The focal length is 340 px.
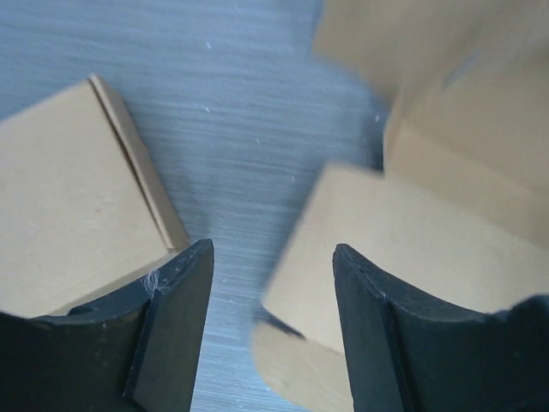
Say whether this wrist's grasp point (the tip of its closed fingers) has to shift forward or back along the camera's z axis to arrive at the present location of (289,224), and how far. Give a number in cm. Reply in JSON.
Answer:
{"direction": "forward", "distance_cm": 21.3}

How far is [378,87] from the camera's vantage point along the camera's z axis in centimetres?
36.5

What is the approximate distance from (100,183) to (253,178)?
0.15 metres

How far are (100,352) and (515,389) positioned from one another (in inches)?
2.40

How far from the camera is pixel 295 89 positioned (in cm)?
36.8

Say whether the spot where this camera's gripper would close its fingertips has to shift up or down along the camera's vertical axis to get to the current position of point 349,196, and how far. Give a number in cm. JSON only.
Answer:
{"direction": "up", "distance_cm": 2.8}

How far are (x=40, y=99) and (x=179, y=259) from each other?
1.214 ft

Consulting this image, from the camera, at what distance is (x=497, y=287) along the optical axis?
35.3 cm

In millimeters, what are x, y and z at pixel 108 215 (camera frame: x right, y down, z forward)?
(-153, 8, 306)

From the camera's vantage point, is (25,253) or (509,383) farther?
(25,253)

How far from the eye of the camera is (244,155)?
0.37 m

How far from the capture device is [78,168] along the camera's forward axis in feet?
1.01

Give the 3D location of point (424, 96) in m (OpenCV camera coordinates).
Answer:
(0.161, -0.120, 0.360)

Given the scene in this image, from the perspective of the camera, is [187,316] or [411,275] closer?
[187,316]

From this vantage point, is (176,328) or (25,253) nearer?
(176,328)

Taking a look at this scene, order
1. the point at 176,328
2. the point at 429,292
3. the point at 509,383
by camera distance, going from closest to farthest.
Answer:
the point at 509,383 < the point at 176,328 < the point at 429,292

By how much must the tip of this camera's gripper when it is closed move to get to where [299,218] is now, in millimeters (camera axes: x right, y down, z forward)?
(29, -5, 213)

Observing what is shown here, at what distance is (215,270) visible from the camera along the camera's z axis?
1.191 ft

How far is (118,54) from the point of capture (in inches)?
14.70

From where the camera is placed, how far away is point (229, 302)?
14.22 inches

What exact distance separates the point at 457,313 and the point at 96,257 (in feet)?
1.02

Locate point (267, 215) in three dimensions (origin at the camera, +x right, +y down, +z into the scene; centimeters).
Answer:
(-0.8, 0.9, 36.4)

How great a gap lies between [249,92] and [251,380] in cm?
31.2

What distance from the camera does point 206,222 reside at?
0.36 meters

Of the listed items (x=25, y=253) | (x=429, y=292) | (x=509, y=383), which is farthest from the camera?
(x=429, y=292)

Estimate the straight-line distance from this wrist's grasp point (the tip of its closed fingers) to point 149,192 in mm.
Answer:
194

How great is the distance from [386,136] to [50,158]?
0.33m
